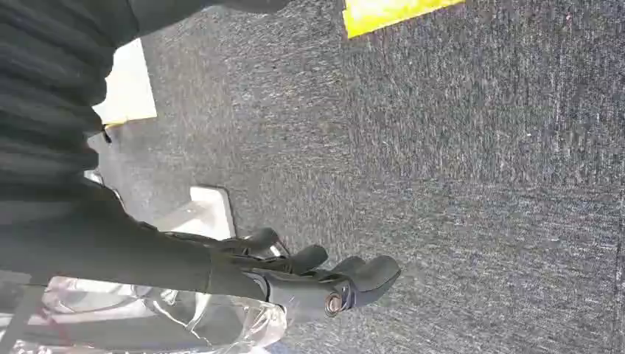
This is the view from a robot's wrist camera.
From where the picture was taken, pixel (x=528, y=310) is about 54.6 centimetres away.
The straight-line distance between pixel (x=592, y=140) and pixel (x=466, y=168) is 16.9 centimetres.
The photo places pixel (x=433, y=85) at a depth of 54.4 centimetres.
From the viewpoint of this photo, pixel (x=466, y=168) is 54.7 centimetres away.
